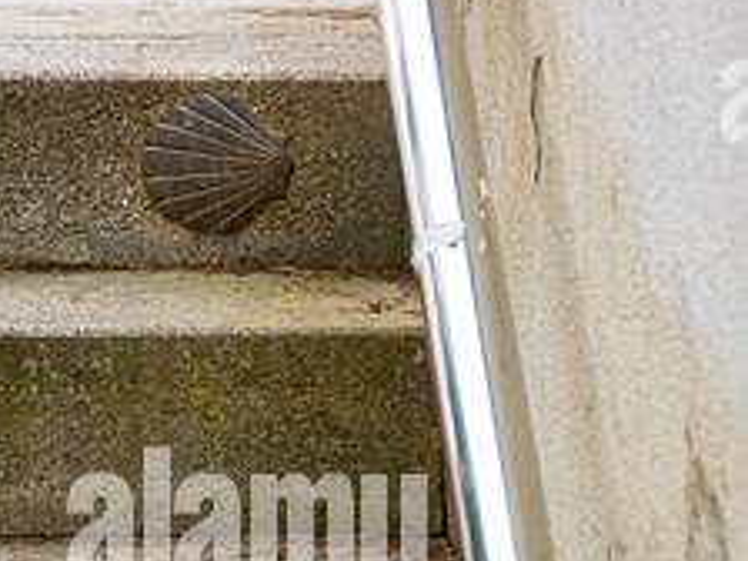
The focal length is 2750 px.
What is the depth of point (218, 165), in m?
2.738
